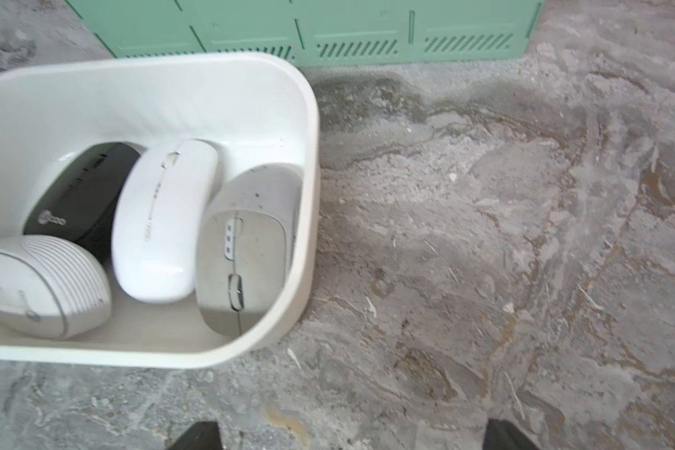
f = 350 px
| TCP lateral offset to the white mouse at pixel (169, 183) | 128 mm left |
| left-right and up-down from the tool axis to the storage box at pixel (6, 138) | 243 mm left / 41 mm up |
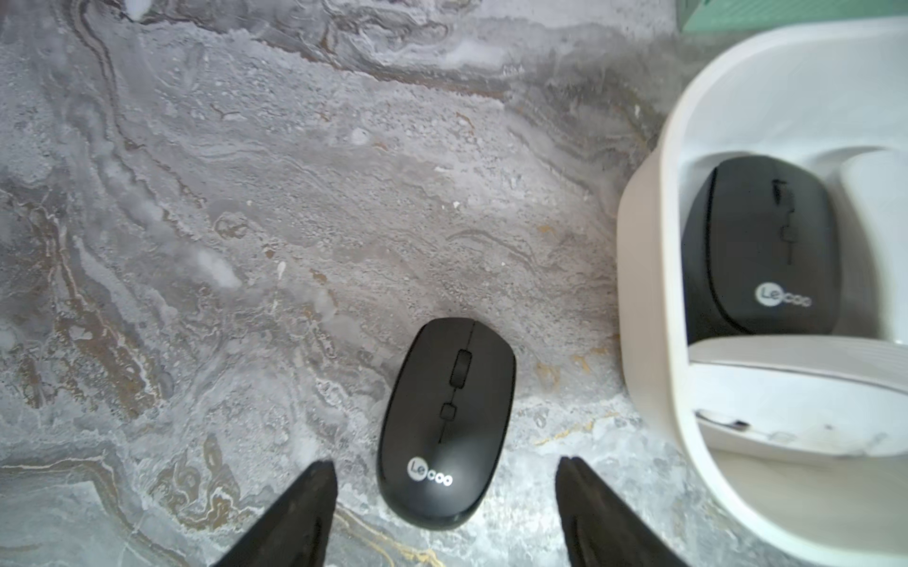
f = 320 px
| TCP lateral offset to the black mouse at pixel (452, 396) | 3 mm right |
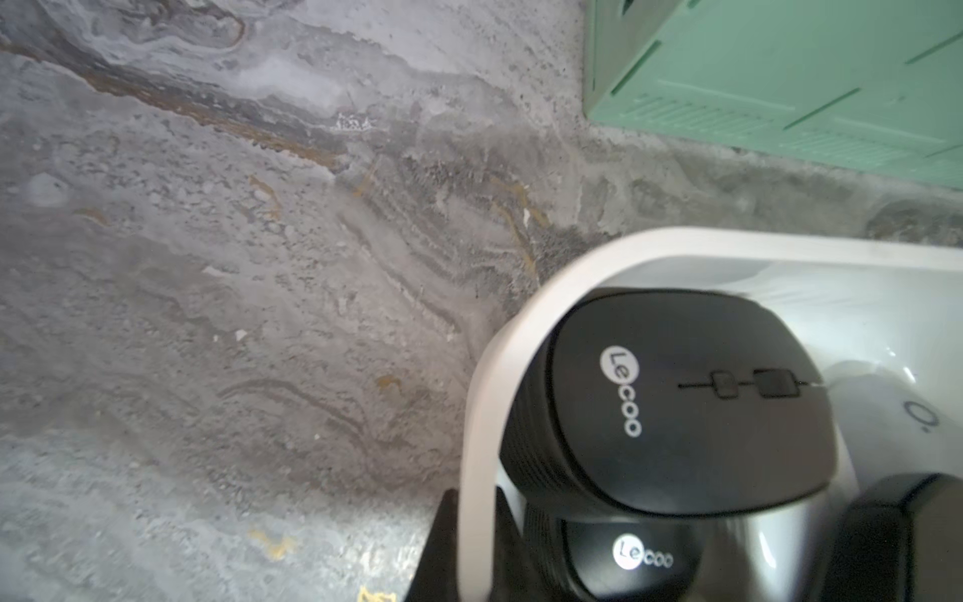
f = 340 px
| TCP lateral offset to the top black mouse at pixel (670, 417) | 49 mm right |
